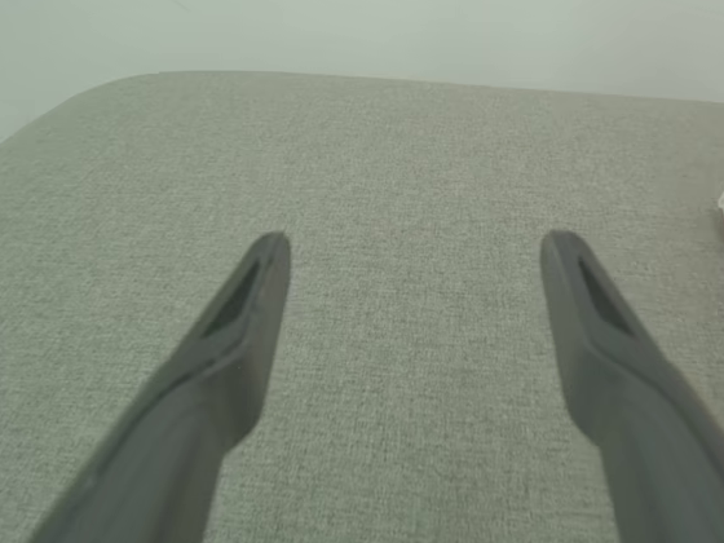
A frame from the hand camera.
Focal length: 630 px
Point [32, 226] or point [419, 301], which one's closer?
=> point [419, 301]
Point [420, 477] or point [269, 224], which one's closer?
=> point [420, 477]
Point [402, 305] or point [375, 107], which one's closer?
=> point [402, 305]
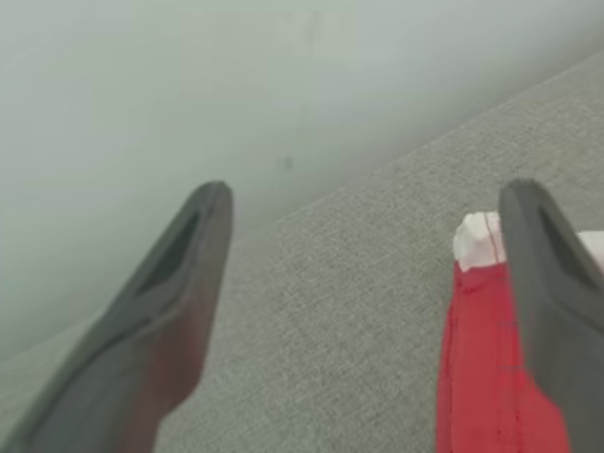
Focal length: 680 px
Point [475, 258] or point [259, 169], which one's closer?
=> point [475, 258]
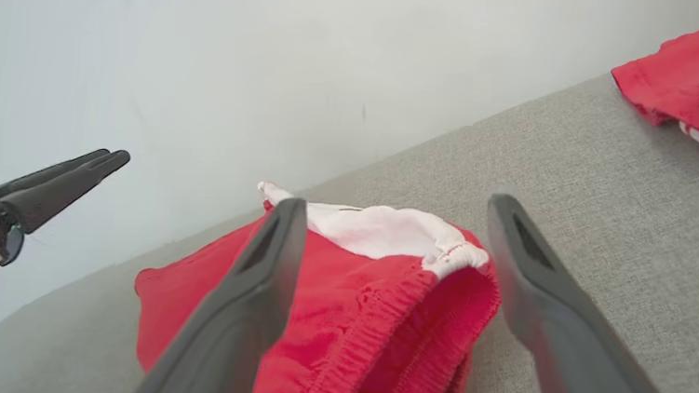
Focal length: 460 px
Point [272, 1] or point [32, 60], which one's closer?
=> point [272, 1]
